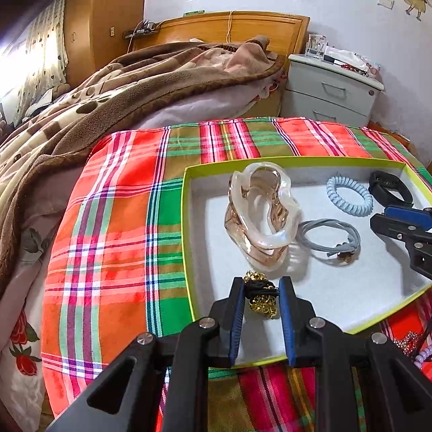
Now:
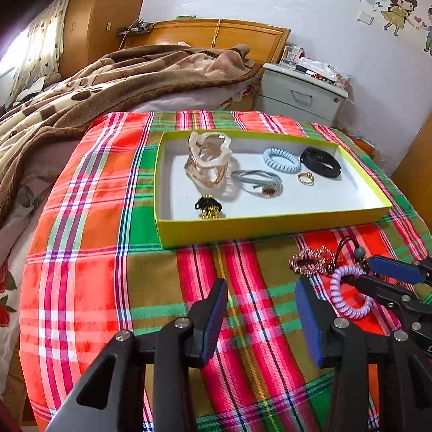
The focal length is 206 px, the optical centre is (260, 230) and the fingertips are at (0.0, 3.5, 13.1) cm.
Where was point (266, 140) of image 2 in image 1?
[326, 167]
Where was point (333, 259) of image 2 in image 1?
[417, 343]
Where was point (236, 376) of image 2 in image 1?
out of view
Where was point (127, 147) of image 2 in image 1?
[139, 186]
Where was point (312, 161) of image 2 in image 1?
[384, 193]
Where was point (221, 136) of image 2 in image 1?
[273, 170]
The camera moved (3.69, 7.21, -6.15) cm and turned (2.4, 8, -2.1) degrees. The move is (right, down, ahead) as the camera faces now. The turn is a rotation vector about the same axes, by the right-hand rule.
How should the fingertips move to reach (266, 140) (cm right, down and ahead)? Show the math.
In image 1: (326, 167)
Lens distortion: too large to triangulate
Estimated depth: about 27.5 cm
Right of the camera: about 0.8 cm
Down from the camera: about -12.8 cm
Offset = (right, down, depth) - fingertips = (0.8, -12.8, 27.5) - (0.0, 3.5, 13.1) = (0.8, -16.3, 14.4) cm
Between the fingers? no
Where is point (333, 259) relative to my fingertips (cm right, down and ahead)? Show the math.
In image 1: (417, 343)
Lens distortion: too large to triangulate
Estimated depth: about 18.8 cm
Right of the camera: about 7.0 cm
Down from the camera: about 2.8 cm
Offset = (right, down, depth) - fingertips = (7.0, 2.8, 18.8) - (0.0, 3.5, 13.1) = (7.0, -0.7, 5.7) cm
Between the fingers? no
